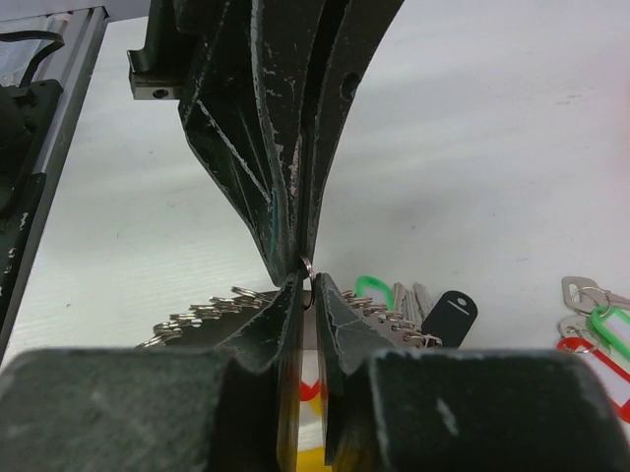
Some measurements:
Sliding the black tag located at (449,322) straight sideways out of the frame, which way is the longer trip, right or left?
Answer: Left
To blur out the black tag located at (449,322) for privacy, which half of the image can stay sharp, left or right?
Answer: Left
